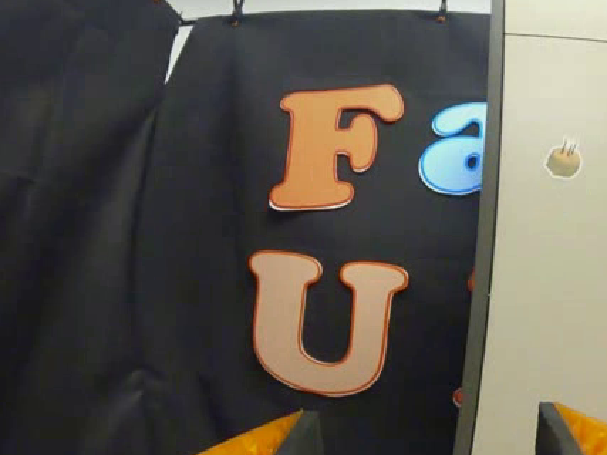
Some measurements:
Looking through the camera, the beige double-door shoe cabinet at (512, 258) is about 38.5 centimeters away.
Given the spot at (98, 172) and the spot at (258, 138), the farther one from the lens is the spot at (258, 138).
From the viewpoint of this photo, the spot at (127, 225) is 91.6 centimeters away.
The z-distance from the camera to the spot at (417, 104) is 94.2 centimeters.
